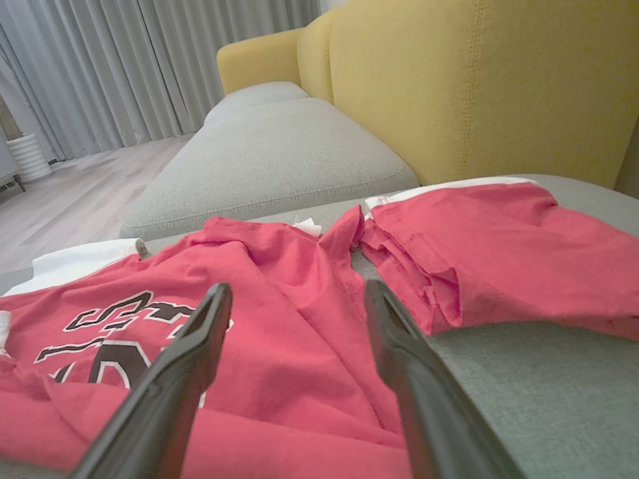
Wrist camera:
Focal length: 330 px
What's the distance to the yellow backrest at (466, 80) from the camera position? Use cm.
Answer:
I'd say 49.3 centimeters.
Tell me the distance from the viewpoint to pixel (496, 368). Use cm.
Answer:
Maybe 17.1 centimeters.
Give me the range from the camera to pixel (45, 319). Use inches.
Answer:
The camera is 9.3 inches from pixel (45, 319).
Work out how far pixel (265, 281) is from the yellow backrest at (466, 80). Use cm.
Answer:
About 44.7 centimeters apart.
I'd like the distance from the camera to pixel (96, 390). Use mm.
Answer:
Around 156 millimeters.
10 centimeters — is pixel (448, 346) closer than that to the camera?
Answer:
No.
